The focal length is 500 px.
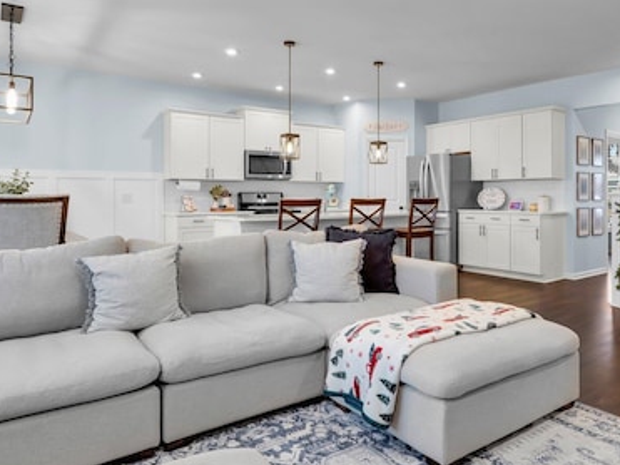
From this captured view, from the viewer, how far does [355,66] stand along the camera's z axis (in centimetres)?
559

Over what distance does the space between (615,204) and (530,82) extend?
229 cm

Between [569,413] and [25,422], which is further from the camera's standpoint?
[569,413]

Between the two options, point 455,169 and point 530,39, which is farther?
point 455,169

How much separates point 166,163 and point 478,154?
14.0 ft

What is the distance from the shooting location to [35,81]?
5.90 meters

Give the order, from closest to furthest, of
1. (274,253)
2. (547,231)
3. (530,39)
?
(274,253) → (530,39) → (547,231)

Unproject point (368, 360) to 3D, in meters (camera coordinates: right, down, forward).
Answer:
(0.28, 0.59, 2.35)

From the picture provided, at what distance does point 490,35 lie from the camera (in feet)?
14.5

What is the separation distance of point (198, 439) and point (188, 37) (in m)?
3.68

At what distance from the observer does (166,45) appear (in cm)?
506

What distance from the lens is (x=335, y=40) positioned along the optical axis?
4.71m

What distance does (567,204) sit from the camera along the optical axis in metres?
6.16

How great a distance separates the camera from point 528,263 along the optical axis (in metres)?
6.07

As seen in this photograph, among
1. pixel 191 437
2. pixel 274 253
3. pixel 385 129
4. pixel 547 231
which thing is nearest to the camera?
pixel 191 437

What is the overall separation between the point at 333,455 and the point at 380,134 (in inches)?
239

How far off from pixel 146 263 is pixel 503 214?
197 inches

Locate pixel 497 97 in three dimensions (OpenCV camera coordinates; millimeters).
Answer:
(2756, -1980, 6880)

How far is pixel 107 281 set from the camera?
104 inches

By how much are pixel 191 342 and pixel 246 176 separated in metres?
4.82

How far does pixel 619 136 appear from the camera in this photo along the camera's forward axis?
21.9 feet

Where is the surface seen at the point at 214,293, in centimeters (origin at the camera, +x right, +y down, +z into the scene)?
(-54, 34, 302)

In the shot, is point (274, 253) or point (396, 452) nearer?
point (396, 452)
